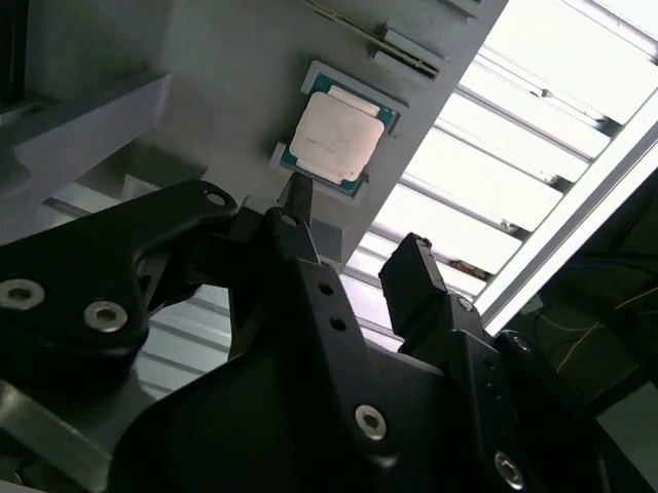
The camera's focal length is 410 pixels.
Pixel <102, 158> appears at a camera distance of 18.0 centimetres.
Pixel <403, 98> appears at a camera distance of 22.0 centimetres.
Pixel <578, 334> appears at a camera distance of 138.1 centimetres.
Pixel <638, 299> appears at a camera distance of 127.8 centimetres.
